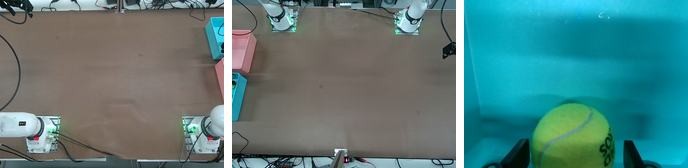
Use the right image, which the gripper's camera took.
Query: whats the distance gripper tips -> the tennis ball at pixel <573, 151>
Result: 1.5 inches
